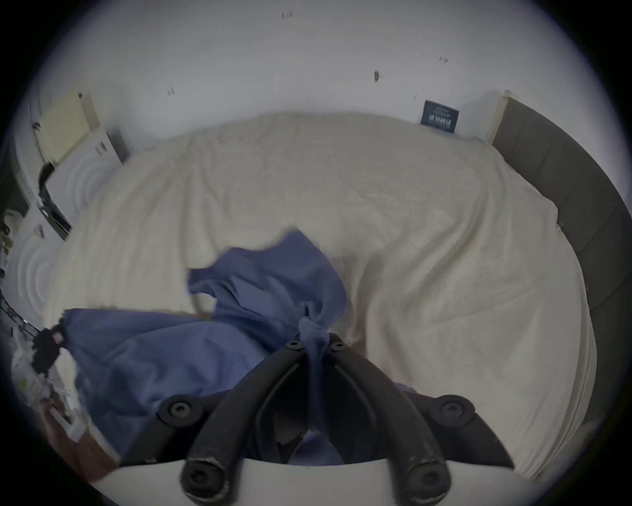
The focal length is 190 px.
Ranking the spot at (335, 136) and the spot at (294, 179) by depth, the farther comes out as the spot at (335, 136).
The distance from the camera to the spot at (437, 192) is 29.0 cm.
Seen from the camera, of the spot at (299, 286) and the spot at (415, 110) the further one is the spot at (415, 110).
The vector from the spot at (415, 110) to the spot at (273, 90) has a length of 60.9 cm.
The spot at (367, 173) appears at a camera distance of 33.0 cm.
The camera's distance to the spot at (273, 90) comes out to 58.0 cm.
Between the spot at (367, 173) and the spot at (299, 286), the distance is 26.1 cm.
